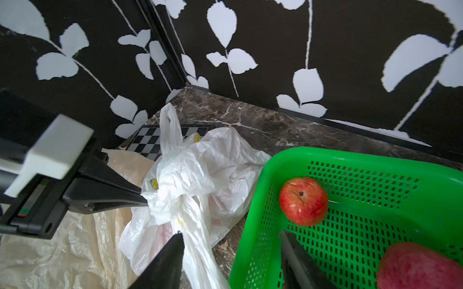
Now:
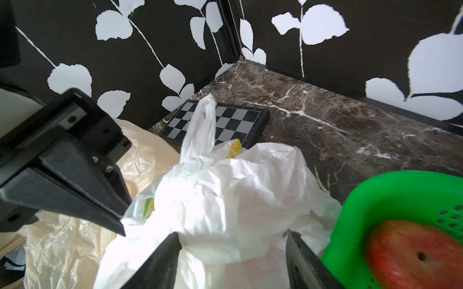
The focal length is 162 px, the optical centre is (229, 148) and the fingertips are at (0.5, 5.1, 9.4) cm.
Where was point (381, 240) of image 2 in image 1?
[283, 191]
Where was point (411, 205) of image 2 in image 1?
[296, 168]
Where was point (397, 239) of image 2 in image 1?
[290, 187]
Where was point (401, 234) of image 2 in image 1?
[291, 184]
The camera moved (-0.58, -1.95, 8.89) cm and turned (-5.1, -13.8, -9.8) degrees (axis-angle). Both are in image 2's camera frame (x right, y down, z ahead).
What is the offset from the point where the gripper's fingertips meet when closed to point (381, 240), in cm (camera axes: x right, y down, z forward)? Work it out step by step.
In image 1: (283, 191)
Lens distortion: small
Without the rotation = (283, 191) rotated by (5.1, 13.8, 9.8) degrees = (321, 193)
Parallax in x = 321 - 381 = -60 px
Pixels from centre = 321 - 229 = 92 px
Depth = (focal length * move right - pixels from centre * move ahead) / parallax = (162 * (-0.58) - 92 * 8.89) / (-60) = (-93.96 - 817.88) / (-60) = -911.84 / (-60) = 15.2 cm
Right of the camera: about 14.4 cm
Down from the camera: about 8.1 cm
From the fingertips = (right, down, depth) - fingertips = (14.4, 8.1, 15.2) - (0.5, 5.1, 9.4) = (13.9, 3.0, 5.8) cm
Would the fingertips close on that exact spot? no
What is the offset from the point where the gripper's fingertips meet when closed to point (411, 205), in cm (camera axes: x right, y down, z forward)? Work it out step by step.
In image 1: (296, 168)
Lens distortion: small
Without the rotation = (296, 168) rotated by (5.1, 13.8, 9.8) degrees = (343, 171)
Parallax in x = 343 - 411 = -68 px
Pixels from centre = 343 - 229 = 114 px
Depth = (focal length * move right - pixels from centre * move ahead) / parallax = (162 * (-0.58) - 114 * 8.89) / (-68) = (-93.96 - 1013.46) / (-68) = -1107.42 / (-68) = 16.3 cm
Right of the camera: about 18.4 cm
Down from the camera: about 5.3 cm
From the fingertips = (right, down, depth) - fingertips = (18.4, 5.3, 16.3) - (0.5, 5.1, 9.4) = (17.9, 0.2, 6.9) cm
Would the fingertips close on that exact spot? no
